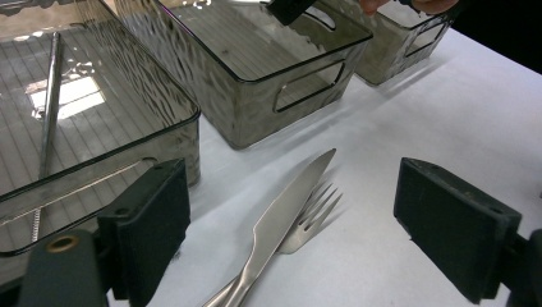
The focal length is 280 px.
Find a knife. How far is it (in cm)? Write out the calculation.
Location: (275, 221)
Opposite edges: (260, 216), (286, 232)
Size in pixels = √((286 - 260)² + (232 - 216)²) = 31 px
Physical size ≈ 2.1 cm
Depth = focal length × physical size / size in pixels = 280 × 2.1 / 31 = 19.0 cm
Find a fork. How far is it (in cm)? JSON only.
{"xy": [303, 229], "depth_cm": 20.9}
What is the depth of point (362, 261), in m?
0.20
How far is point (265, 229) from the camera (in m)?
0.19
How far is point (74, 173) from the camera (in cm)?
12.7
